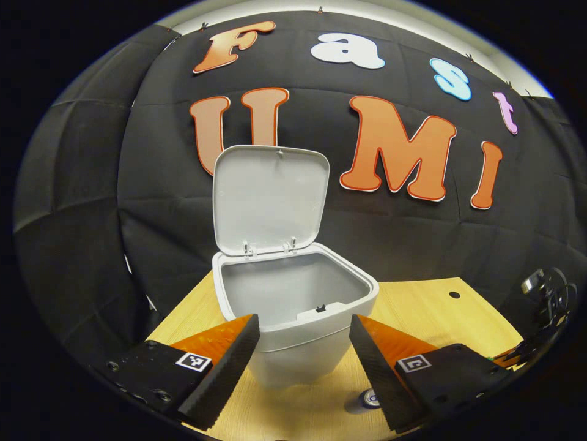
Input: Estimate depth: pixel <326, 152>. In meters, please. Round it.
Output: Roughly 0.51 meters
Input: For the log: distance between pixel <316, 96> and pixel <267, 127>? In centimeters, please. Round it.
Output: Roughly 17 centimeters
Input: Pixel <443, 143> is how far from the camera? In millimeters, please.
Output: Roughly 431 millimeters
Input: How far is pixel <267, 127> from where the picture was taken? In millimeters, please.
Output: Roughly 465 millimeters
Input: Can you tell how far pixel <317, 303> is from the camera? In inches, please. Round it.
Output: Roughly 18 inches
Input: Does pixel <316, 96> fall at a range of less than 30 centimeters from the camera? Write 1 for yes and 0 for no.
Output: 0
